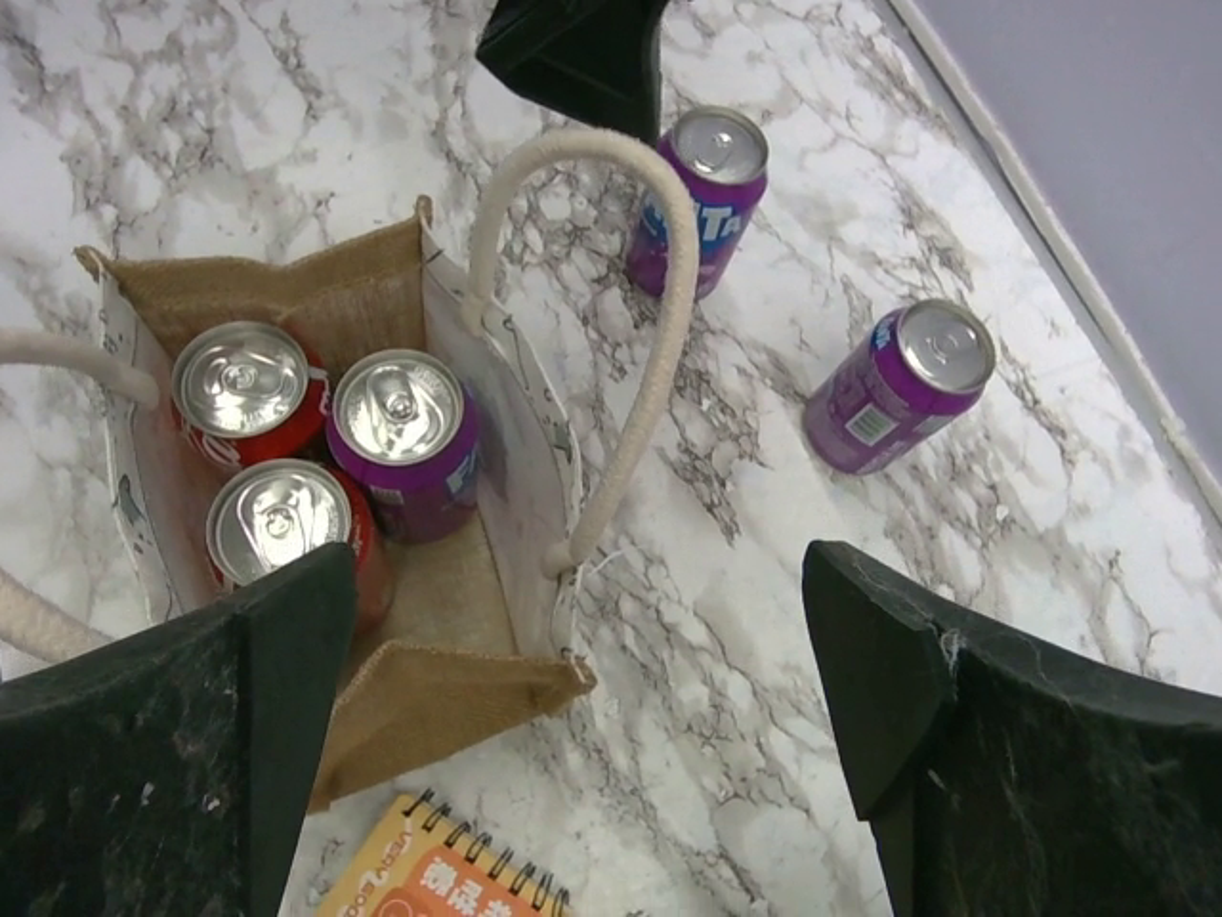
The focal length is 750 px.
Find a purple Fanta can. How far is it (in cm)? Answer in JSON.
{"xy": [923, 367], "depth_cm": 37.5}
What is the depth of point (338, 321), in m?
0.339
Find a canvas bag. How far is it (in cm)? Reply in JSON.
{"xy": [468, 660], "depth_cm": 26.2}
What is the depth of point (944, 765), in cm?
9.1
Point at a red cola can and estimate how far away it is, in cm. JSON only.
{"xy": [252, 392], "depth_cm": 31.1}
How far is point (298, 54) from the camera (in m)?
0.522
